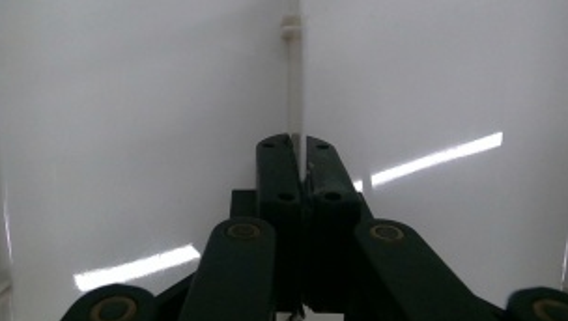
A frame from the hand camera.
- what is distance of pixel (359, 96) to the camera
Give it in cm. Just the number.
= 16.5
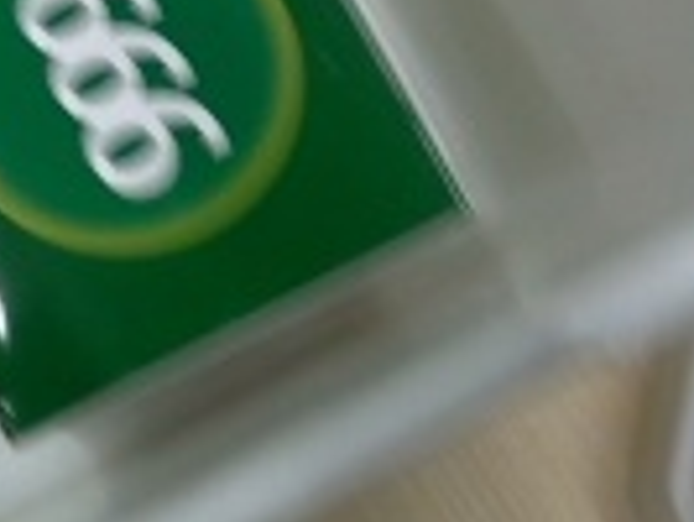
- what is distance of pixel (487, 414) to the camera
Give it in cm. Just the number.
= 24.9
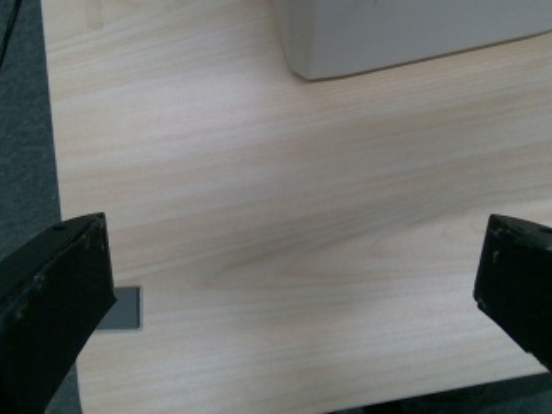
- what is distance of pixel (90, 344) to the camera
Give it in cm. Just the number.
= 18.6
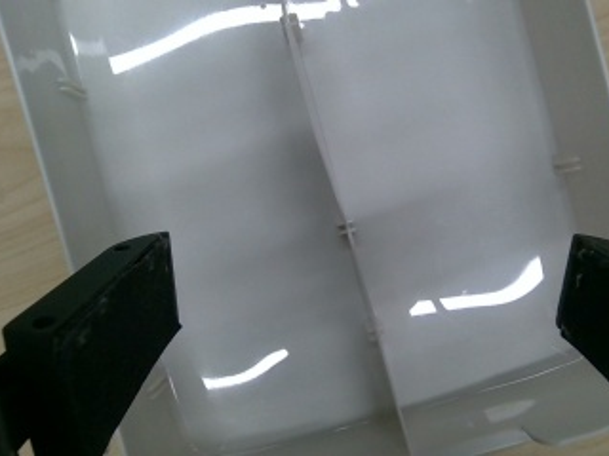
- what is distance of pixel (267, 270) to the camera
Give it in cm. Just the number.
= 15.6
